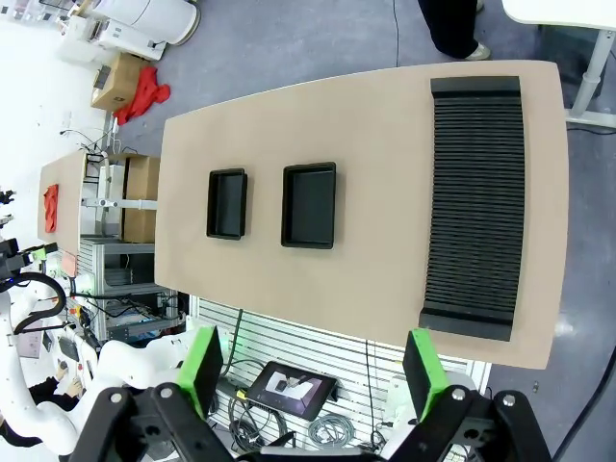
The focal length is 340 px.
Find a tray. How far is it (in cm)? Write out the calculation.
Position in the image: (309, 185)
Endpoints: (283, 204), (334, 206)
Size in pixels = √((334 - 283)² + (206 - 204)²) = 51 px
Physical size ≈ 12.4 cm
Distance from the camera = focal length × physical size / size in pixels = 340 × 12.4 / 51 = 82.7 cm
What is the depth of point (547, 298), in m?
0.52
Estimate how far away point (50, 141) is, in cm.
266.8
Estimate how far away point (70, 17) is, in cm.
214.3
